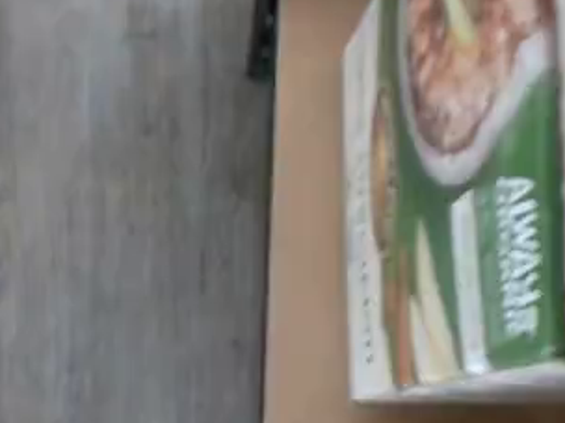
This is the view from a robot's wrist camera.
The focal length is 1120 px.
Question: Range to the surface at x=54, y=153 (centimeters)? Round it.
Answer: 48 cm or so.

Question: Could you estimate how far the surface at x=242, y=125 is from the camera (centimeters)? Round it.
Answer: Maybe 49 cm.

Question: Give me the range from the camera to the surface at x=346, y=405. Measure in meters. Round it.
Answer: About 0.39 m.

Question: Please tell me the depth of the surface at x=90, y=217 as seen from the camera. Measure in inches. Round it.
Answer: It's roughly 19 in from the lens.

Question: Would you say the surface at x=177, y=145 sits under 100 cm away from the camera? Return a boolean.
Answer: true

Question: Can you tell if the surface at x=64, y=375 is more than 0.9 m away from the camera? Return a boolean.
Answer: false

